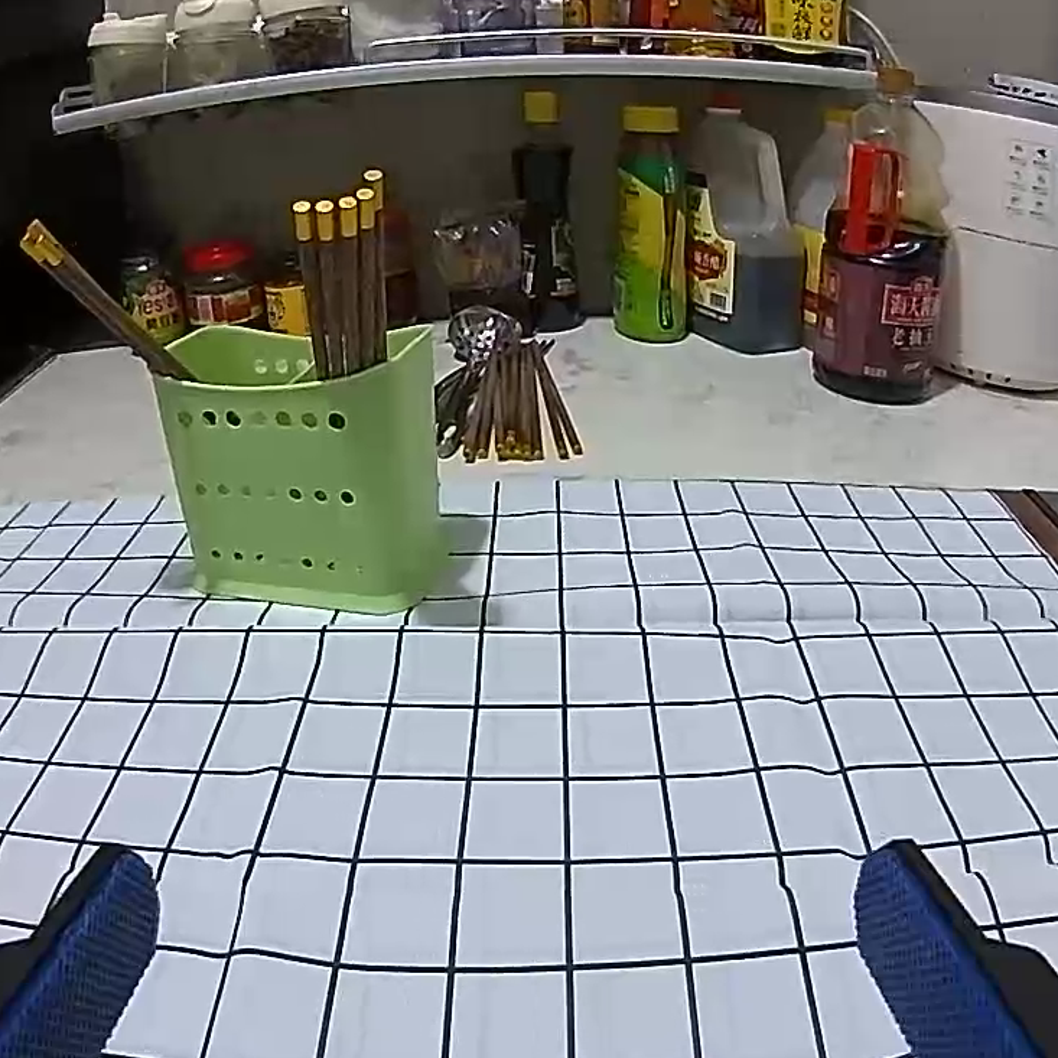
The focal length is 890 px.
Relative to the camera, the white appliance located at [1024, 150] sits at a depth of 61.7 centimeters.
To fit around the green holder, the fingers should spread 14.1 centimeters.
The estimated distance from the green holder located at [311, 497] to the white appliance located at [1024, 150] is 68.6 centimeters.
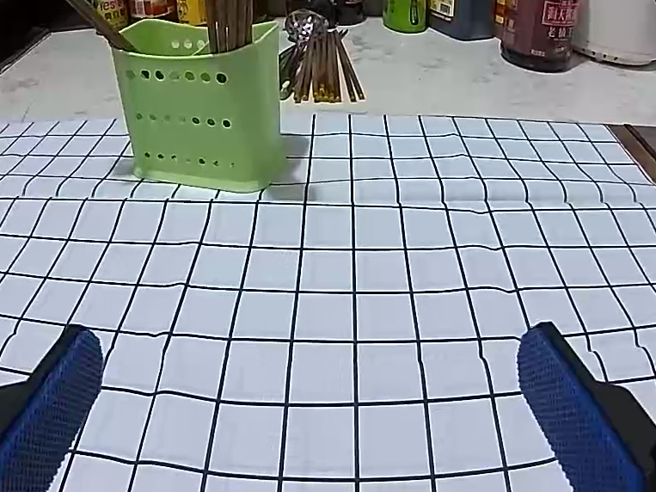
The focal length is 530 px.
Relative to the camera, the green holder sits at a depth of 44.0 centimeters.
